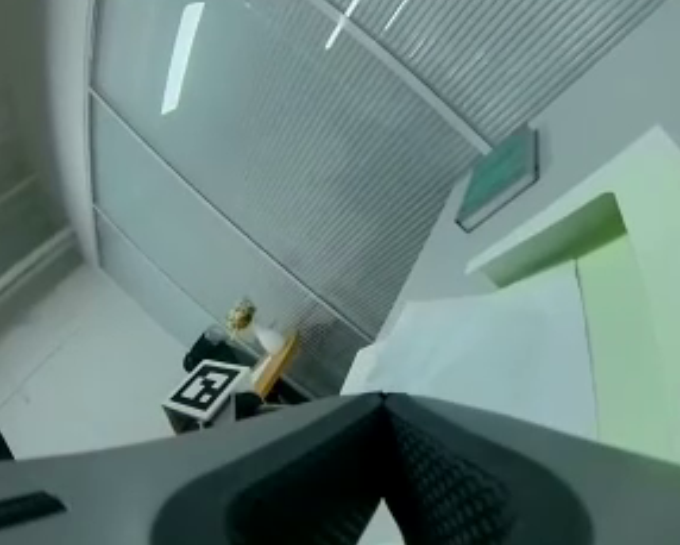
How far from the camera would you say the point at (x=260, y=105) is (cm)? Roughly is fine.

about 118 cm

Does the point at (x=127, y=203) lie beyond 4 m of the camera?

no

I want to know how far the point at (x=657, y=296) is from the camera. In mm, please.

about 135 mm

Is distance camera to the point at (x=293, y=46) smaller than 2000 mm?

yes

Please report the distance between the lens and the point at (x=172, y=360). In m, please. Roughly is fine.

about 3.36 m

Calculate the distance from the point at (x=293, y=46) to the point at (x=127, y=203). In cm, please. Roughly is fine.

about 169 cm

